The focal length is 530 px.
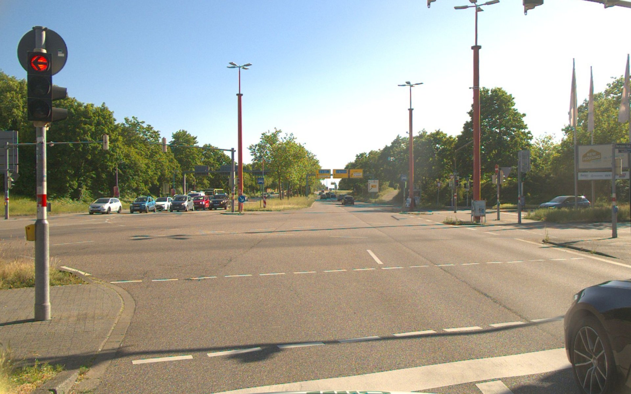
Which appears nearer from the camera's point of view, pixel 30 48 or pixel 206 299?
pixel 30 48

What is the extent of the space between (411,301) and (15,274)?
700cm

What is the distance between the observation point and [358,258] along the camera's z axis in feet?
43.5

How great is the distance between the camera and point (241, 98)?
4799 cm

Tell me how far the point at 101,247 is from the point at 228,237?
4855 millimetres

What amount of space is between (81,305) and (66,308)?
1.04ft

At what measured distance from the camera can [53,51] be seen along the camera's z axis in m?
6.82

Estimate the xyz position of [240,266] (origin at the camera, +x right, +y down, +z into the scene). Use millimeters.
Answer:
(-1799, 1539, 11827)

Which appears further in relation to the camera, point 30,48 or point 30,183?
point 30,183

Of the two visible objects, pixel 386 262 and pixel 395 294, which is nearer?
pixel 395 294

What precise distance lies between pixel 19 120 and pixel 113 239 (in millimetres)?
66465

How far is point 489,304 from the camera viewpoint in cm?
781

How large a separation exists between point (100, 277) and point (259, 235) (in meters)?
10.2

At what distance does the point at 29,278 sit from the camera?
9.36 m

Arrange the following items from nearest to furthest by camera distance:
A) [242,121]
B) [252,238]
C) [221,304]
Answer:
[221,304] < [252,238] < [242,121]

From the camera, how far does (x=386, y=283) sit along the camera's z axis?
31.3 ft

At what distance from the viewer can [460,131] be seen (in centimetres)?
7140

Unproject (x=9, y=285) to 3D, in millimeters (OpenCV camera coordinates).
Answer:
(-5341, 1499, 9103)

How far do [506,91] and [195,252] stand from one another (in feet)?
196

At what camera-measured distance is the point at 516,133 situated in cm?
6892

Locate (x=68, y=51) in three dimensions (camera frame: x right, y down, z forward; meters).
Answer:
(-3.23, -1.74, 6.80)

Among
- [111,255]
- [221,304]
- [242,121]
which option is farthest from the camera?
[242,121]

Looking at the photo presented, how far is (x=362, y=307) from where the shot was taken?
24.8 ft
